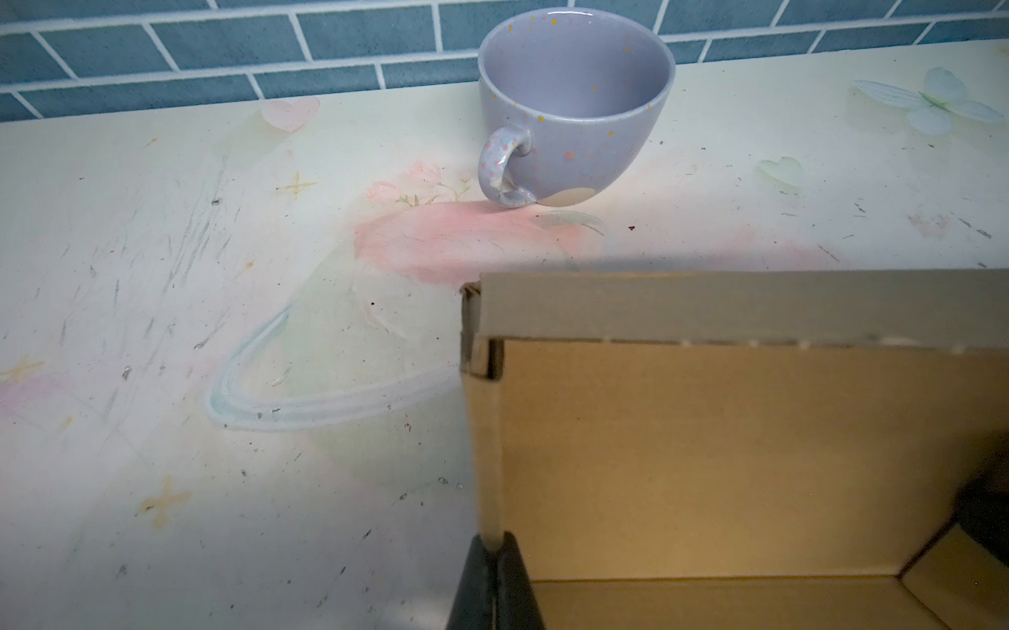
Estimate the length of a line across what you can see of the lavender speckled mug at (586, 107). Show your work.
True span ≈ 10.5 cm
Endpoints: (481, 107), (662, 108)
Apparent span = √((662 − 481)² + (108 − 107)²) = 181 px
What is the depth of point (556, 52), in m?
0.255
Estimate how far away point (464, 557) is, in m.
0.171
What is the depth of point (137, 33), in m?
0.315
